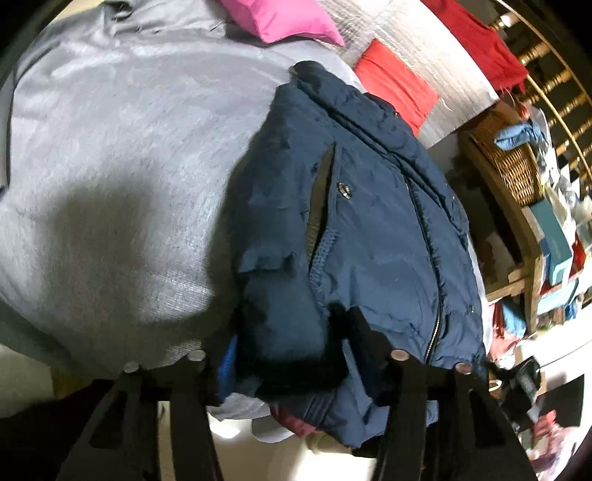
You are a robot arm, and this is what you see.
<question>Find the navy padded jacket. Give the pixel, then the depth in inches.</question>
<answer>(370,229), 7.2 inches</answer>
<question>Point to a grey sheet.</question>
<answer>(122,155)</answer>
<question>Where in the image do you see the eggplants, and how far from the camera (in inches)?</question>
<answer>I don't see the eggplants anywhere in the frame.</answer>
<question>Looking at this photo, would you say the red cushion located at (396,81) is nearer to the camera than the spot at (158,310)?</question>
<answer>no</answer>
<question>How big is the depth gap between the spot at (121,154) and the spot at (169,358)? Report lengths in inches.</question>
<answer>The front-to-back separation from the spot at (169,358) back to the spot at (121,154) is 0.8 inches.</answer>
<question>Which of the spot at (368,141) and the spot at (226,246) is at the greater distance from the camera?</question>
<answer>Comparing how far the spot at (368,141) and the spot at (226,246) are from the camera, the farther is the spot at (368,141).</answer>
